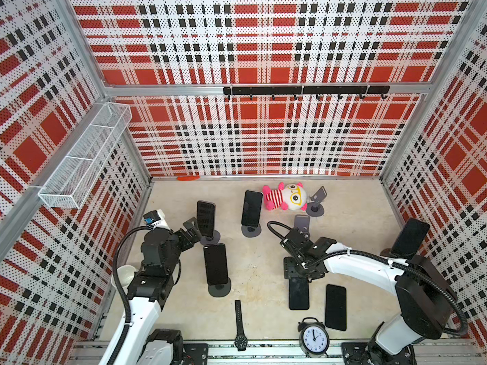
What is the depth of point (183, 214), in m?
1.12
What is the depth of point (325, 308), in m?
0.83
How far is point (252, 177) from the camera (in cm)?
129.1
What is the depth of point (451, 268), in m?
0.86
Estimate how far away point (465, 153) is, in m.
0.79
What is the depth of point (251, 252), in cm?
97.5
